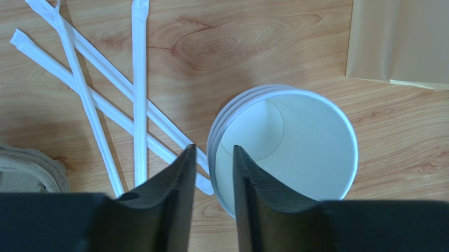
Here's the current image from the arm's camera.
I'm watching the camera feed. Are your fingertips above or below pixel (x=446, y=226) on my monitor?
above
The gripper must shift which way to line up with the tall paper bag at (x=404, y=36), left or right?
right
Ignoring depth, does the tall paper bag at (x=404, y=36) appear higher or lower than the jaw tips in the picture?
higher
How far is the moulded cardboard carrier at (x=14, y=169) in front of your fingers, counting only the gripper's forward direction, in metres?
0.006
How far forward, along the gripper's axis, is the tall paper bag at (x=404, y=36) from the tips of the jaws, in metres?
0.087
